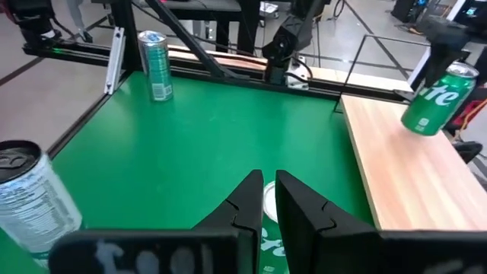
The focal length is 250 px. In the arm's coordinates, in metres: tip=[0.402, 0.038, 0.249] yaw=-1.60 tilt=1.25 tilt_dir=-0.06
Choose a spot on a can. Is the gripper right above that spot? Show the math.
Can: pixel (439, 98)
Spot straight below the gripper: below the image
Error right in the image ≈ 0.315 m
Error up in the image ≈ 0.284 m
Image right, in the arm's axes = (cos(yaw), sin(yaw)) = (cos(-1.60), sin(-1.60)) = (-0.029, -1.000)
Image up, in the arm's axes = (-sin(yaw), cos(yaw)) = (1.000, -0.029)
Move = error right × image right + error up × image up = 0.315 × (-0.029, -1.000) + 0.284 × (1.000, -0.029) = (0.275, -0.323) m
Goal = tip + move = (0.402, 0.038) + (0.275, -0.323) = (0.677, -0.285) m
Length of the move = √(0.275² + (-0.323)²) = 0.424 m
Lined up (within 0.02 m)? 0.424 ≥ 0.02, so no
